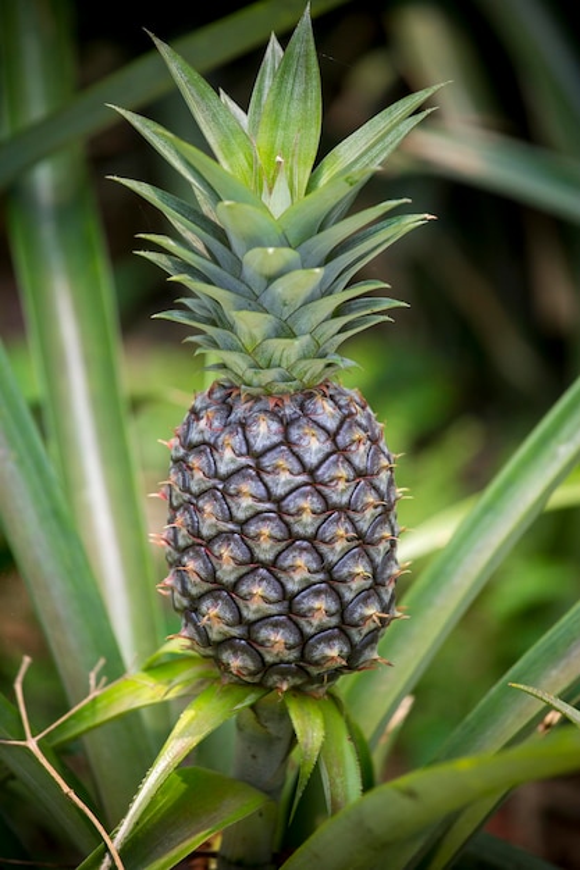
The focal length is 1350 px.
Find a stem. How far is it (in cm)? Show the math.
Pixel: (263, 776)
Endpoints: (246, 867), (271, 695)
Size in pixels = √((271 - 246)² + (867 - 695)²) = 174 px
Physical size ≈ 8.5 cm
Depth = focal length · physical size / size in pixels = 1350 · 8.5 / 174 = 65.9 cm
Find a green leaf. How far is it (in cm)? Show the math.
Pixel: (292, 113)
Endpoints: (292, 200), (306, 10)
Size in pixels = √((306 - 292)² + (200 - 10)²) = 191 px
Physical size ≈ 8.3 cm
Depth = focal length · physical size / size in pixels = 1350 · 8.3 / 191 = 58.7 cm
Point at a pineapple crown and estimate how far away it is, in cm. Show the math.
Pixel: (273, 220)
Endpoints: (270, 39), (278, 392)
Size in pixels = √((278 - 270)² + (392 - 39)²) = 353 px
Physical size ≈ 15.4 cm
Depth = focal length · physical size / size in pixels = 1350 · 15.4 / 353 = 58.9 cm
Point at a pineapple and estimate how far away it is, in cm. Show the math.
Pixel: (274, 377)
Endpoints: (269, 43), (285, 688)
Size in pixels = √((285 - 269)² + (688 - 43)²) = 645 px
Physical size ≈ 28.2 cm
Depth = focal length · physical size / size in pixels = 1350 · 28.2 / 645 = 59.0 cm
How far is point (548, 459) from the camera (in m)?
0.691
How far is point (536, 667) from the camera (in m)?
0.626
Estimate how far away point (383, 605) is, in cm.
60.9
